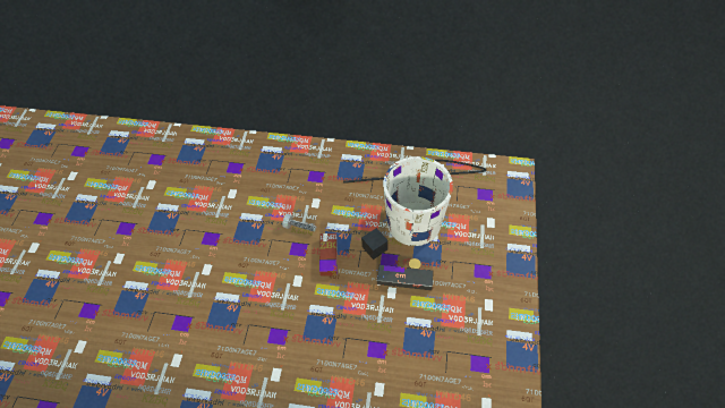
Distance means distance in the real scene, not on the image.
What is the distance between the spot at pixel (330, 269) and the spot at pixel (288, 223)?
Approximately 0.113 m.
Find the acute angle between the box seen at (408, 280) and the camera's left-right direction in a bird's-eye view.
Approximately 7°.
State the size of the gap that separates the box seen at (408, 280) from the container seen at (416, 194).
Approximately 0.048 m.
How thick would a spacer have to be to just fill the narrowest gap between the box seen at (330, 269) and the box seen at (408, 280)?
Approximately 0.065 m.
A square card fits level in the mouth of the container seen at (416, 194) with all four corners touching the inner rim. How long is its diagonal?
Approximately 0.097 m.
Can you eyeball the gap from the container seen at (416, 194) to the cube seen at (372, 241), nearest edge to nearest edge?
Approximately 0.020 m.
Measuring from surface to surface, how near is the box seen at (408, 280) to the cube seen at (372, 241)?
Approximately 0.019 m.
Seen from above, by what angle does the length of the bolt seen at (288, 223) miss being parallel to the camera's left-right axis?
Approximately 19°.
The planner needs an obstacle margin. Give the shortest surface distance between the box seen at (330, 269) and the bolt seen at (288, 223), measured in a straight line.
Approximately 0.013 m.
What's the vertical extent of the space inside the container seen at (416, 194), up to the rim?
Approximately 0.110 m.
